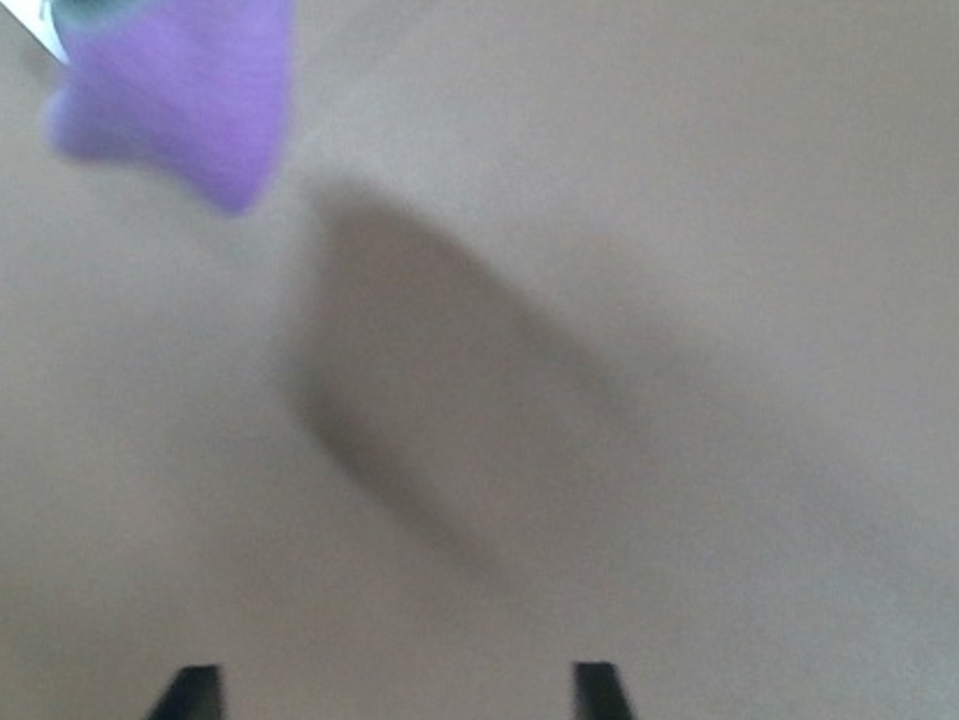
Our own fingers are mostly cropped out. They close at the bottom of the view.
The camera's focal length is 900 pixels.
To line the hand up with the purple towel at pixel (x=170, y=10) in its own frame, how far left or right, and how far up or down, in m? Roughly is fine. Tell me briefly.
Go 0.09 meters left and 0.17 meters up.
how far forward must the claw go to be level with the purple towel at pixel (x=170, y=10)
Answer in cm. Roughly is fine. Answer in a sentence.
Depth-wise, along the approach, the purple towel at pixel (x=170, y=10) lies in front of the fingers by 18 centimeters.
